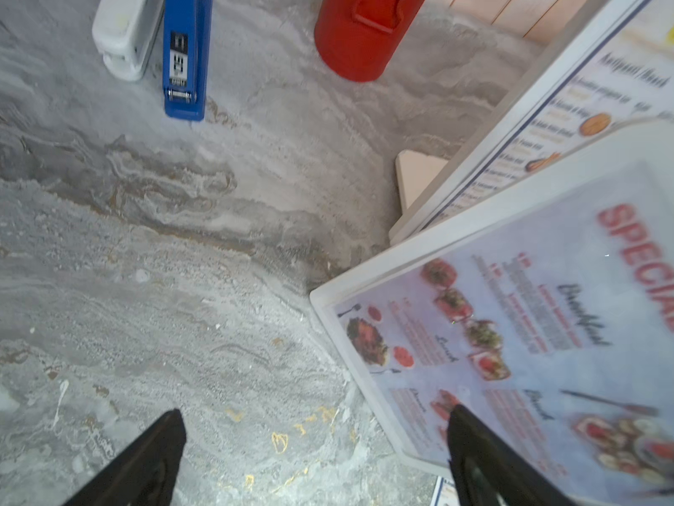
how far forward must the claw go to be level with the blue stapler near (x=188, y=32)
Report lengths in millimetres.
It's 217 mm.
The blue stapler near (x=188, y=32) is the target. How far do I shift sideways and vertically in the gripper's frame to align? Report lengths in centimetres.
It's 10.1 cm left and 13.7 cm up.
